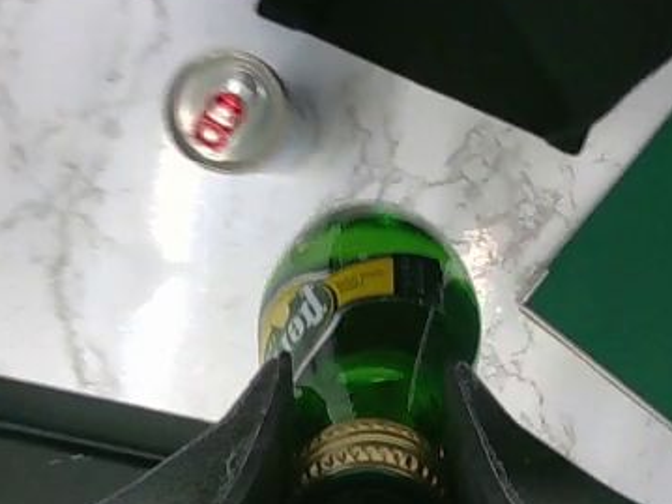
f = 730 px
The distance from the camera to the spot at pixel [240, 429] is 10.8 cm.
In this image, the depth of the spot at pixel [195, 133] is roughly 31.7 cm.
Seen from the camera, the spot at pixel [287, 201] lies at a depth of 45.0 cm.
